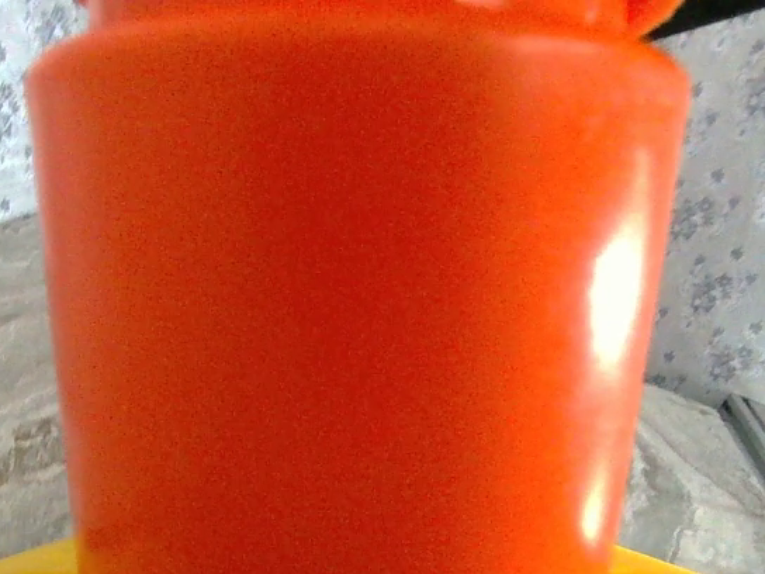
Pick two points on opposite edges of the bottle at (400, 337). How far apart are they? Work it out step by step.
True size ~ 5.6 cm
Opposite edges: (55, 337), (648, 337)
Size in pixels = 648 - 55 = 593 px
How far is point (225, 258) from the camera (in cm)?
4.3
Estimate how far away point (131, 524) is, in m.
0.05
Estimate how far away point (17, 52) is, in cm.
46.2
